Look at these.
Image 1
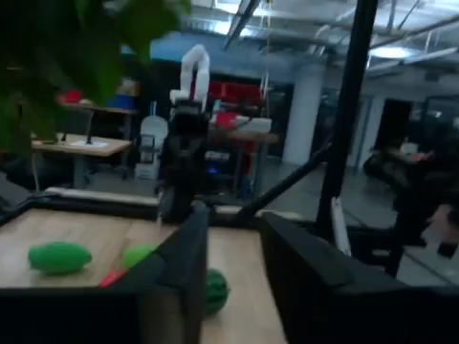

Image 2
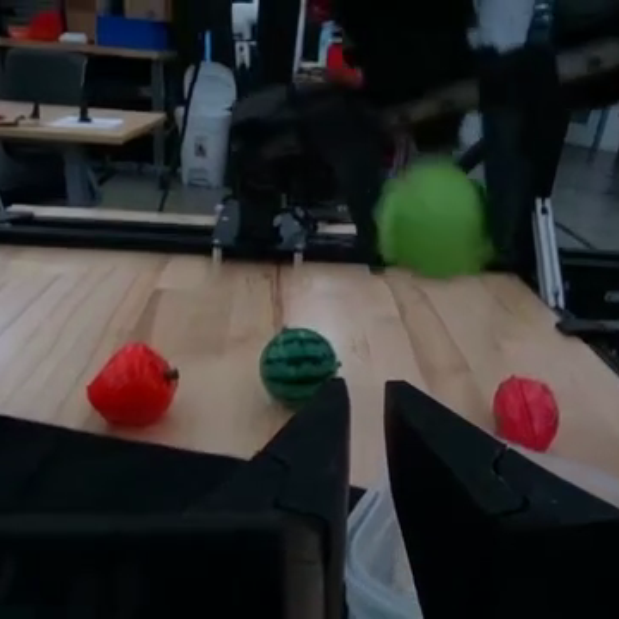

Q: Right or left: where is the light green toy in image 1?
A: left
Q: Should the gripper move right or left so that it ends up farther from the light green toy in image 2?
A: left
